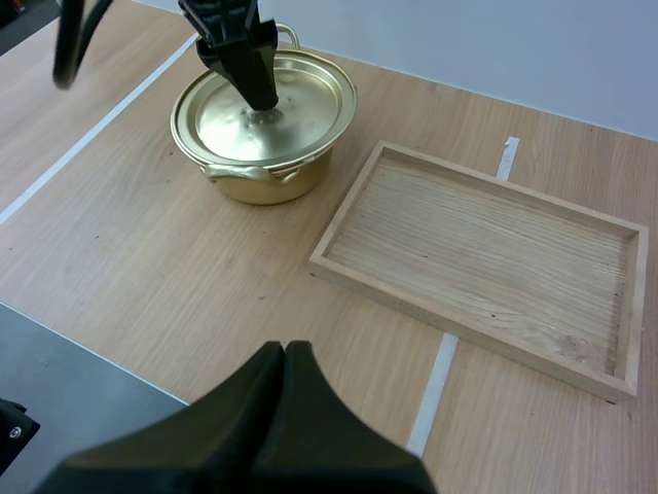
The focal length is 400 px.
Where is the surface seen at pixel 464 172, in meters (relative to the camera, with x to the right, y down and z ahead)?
(0.130, -0.076, 0.392)

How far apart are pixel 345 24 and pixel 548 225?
33.8 centimetres

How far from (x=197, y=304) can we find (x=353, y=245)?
147 millimetres

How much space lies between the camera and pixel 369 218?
15.12 inches

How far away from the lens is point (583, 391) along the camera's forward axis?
1.003ft

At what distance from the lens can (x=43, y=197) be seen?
0.415 m

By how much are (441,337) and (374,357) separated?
2.30 inches

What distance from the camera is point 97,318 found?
34.4 centimetres

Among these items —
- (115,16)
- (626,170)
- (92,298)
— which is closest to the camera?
(92,298)

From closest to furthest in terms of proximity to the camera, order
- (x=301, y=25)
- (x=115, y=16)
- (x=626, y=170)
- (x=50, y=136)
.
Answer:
1. (x=626, y=170)
2. (x=50, y=136)
3. (x=301, y=25)
4. (x=115, y=16)

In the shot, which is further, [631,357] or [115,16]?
[115,16]

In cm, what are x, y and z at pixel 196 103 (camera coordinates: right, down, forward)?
(-13.1, -14.2, 38.5)

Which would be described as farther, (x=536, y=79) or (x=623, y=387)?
(x=536, y=79)

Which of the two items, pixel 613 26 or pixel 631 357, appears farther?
pixel 613 26

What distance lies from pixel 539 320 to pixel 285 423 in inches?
12.49

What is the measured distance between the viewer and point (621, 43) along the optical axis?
0.385 metres

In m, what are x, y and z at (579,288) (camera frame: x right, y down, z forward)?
(0.213, 0.033, 0.342)

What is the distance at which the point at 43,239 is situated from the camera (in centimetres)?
38.8

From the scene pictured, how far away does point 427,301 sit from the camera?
0.339 metres

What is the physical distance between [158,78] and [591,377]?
0.567m

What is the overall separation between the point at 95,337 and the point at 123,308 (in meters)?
0.032

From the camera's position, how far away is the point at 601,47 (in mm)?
394

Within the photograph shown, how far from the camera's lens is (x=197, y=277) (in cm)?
36.3
